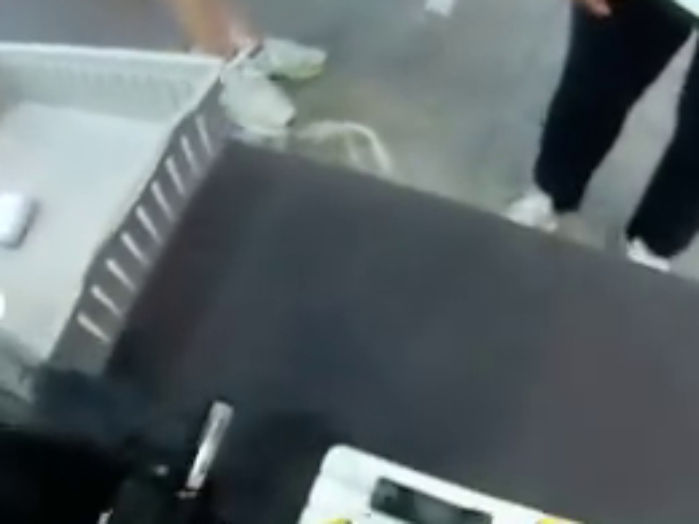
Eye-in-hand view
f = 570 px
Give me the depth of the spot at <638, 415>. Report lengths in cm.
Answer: 30.2 centimeters from the camera.
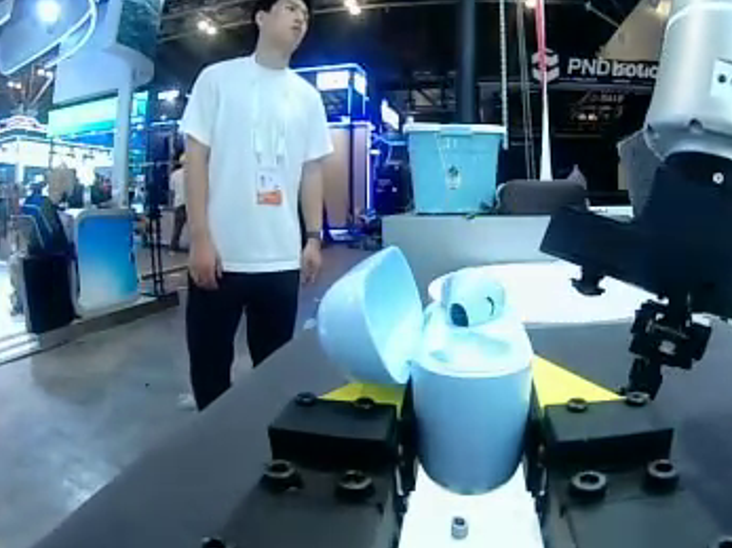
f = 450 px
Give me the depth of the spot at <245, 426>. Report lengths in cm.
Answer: 40.0 centimeters from the camera.
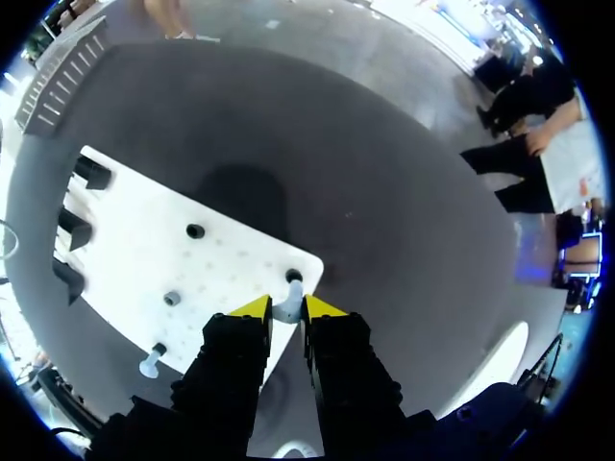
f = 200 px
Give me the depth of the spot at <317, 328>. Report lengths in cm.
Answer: 8.9 centimeters from the camera.
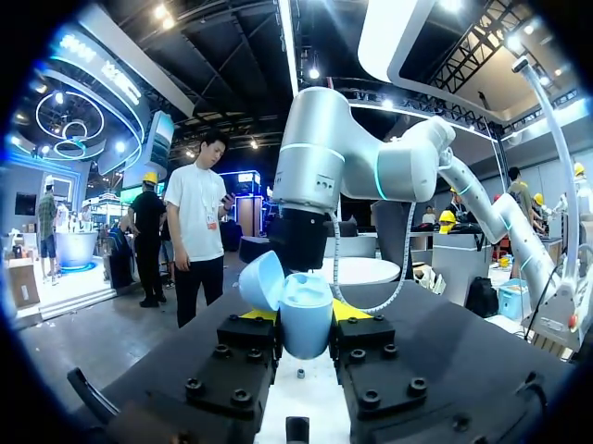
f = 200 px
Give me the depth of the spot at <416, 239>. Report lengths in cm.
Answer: 237.5 centimeters from the camera.
